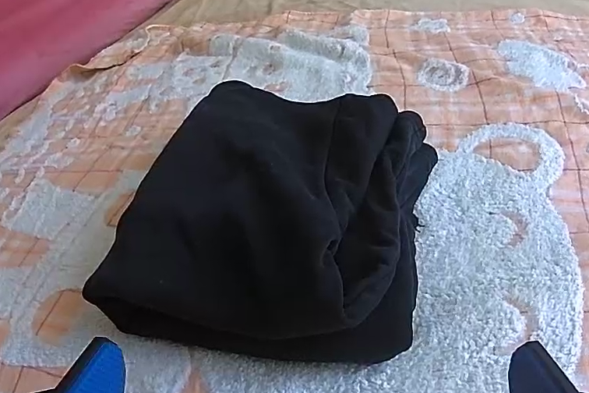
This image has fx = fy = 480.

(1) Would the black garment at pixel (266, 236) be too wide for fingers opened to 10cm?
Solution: Yes.
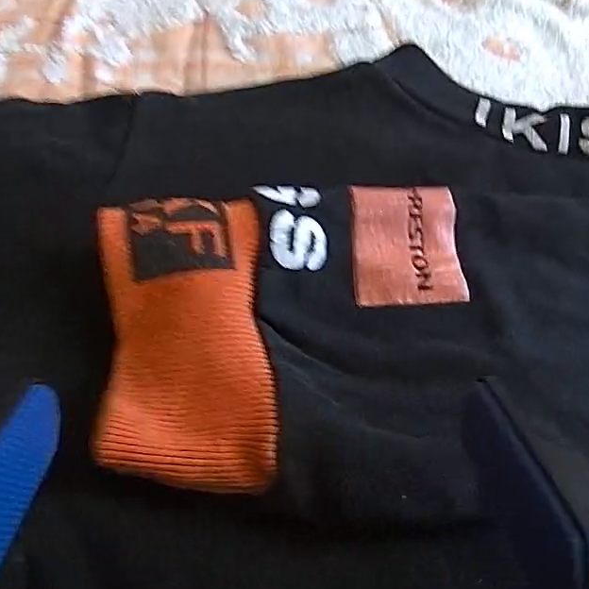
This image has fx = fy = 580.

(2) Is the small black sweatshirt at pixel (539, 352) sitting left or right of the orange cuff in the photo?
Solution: right
